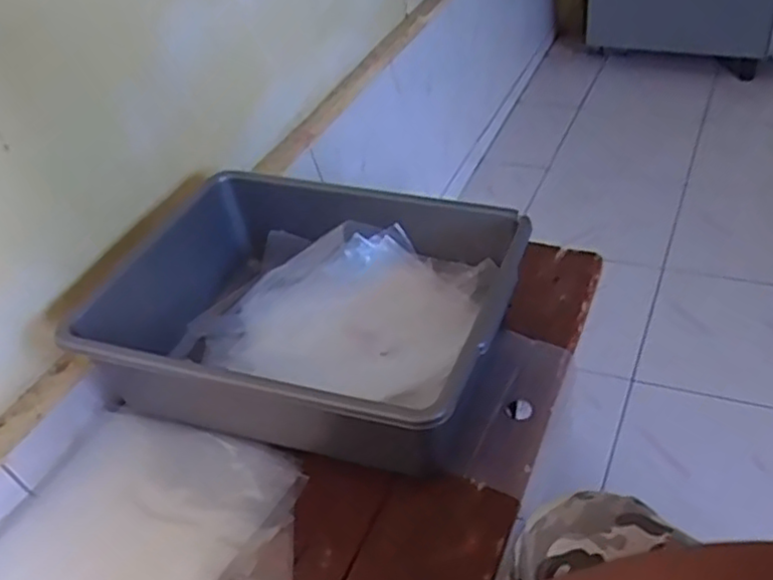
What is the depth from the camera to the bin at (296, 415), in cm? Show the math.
Edge pixels: (106, 282), (488, 365)
True size across the line of sight ~ 40.3 cm
Size in the image = sqrt((488 - 106)**2 + (365 - 282)**2) = 391 px
Focal length ~ 730 px
Depth = focal length * true size / size in the image = 730 * 40.3 / 391 = 75.2 cm
